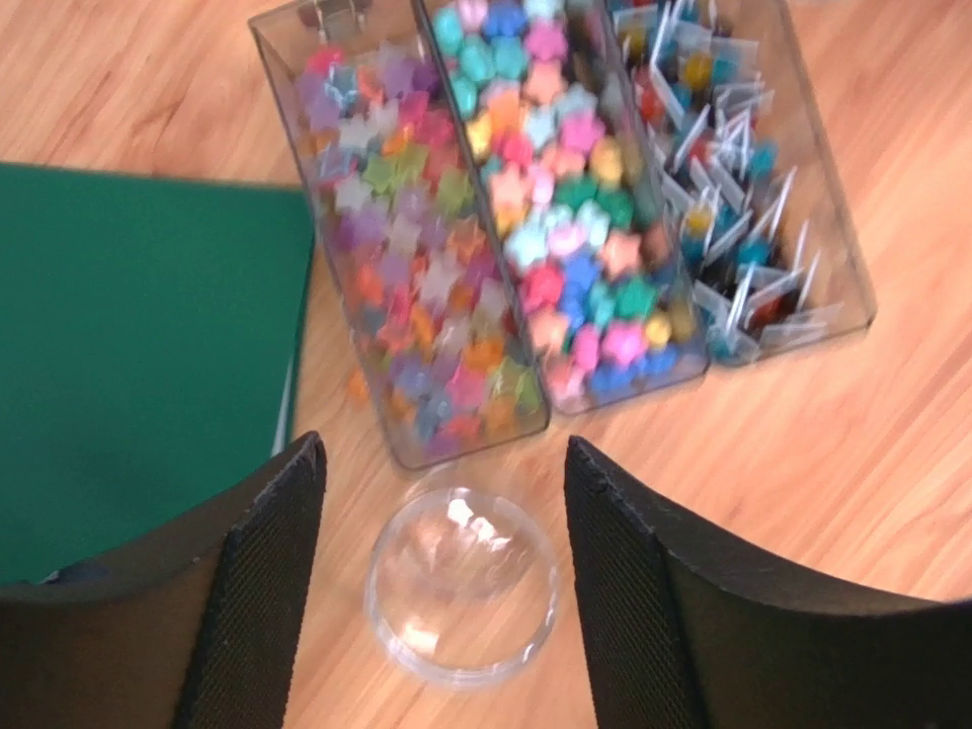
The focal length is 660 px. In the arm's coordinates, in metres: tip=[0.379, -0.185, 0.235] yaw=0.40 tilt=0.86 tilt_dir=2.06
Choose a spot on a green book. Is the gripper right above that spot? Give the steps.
Green book: pixel (49, 312)
Where the gripper would land: (484, 399)
Gap right in the image ≈ -0.236 m
Gap up in the image ≈ 0.045 m
Image right, in the arm's axes = (cos(yaw), sin(yaw)) = (cos(0.40), sin(0.40)) = (0.921, 0.389)
Image up, in the arm's axes = (-sin(yaw), cos(yaw)) = (-0.389, 0.921)
Move = gap right * image right + gap up * image up = -0.236 * (0.921, 0.389) + 0.045 * (-0.389, 0.921) = (-0.235, -0.050) m
Target = tip + move = (0.379, -0.185) + (-0.235, -0.050) = (0.144, -0.235) m
Distance to move = sqrt((-0.235)^2 + (-0.050)^2) = 0.240 m
Lined up (within 0.02 m)? 0.240 >= 0.02, so no
